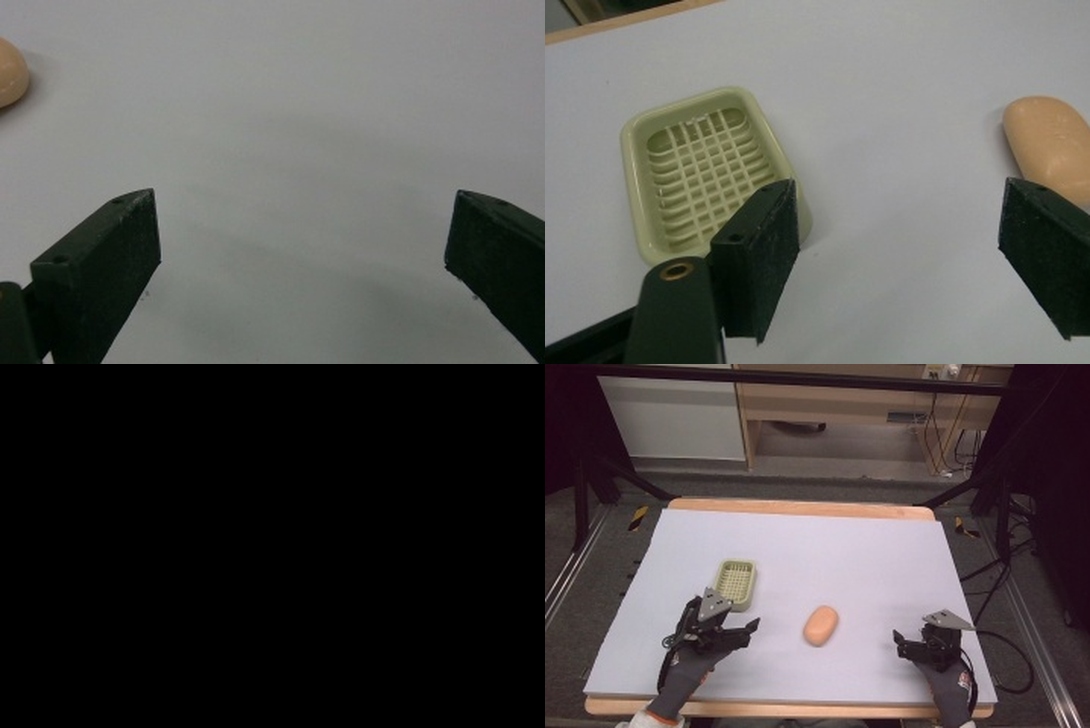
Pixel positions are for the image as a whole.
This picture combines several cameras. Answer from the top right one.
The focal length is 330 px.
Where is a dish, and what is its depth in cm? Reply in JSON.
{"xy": [707, 172], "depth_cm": 20.2}
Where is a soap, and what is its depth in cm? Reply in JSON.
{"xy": [1058, 151], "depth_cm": 20.4}
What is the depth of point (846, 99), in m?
0.266
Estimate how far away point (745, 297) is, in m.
0.069
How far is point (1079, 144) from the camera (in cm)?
20.7
